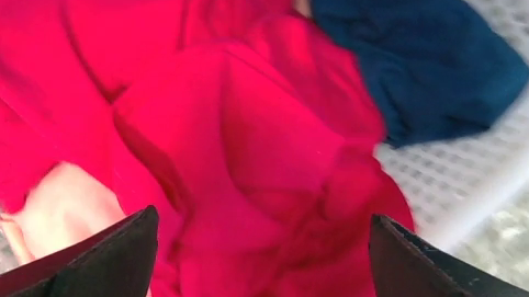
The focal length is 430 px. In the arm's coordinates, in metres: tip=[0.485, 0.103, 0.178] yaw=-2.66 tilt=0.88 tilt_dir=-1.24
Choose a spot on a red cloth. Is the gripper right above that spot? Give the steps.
Red cloth: at (150, 60)
Where the gripper would land: (248, 207)
Offset right in the image ≈ -0.044 m
Offset up in the image ≈ 0.066 m
Image right, in the arm's axes = (cos(yaw), sin(yaw)) = (cos(-2.66), sin(-2.66)) = (-0.886, -0.463)
Image up, in the arm's axes = (-sin(yaw), cos(yaw)) = (0.463, -0.886)
Move = offset right * image right + offset up * image up = -0.044 * (-0.886, -0.463) + 0.066 * (0.463, -0.886) = (0.070, -0.038) m
Goal = tip + move = (0.485, 0.103) + (0.070, -0.038) = (0.555, 0.065) m
Length of the move = sqrt(0.070^2 + (-0.038)^2) = 0.080 m
Lined up (within 0.02 m)? 0.080 >= 0.02, so no
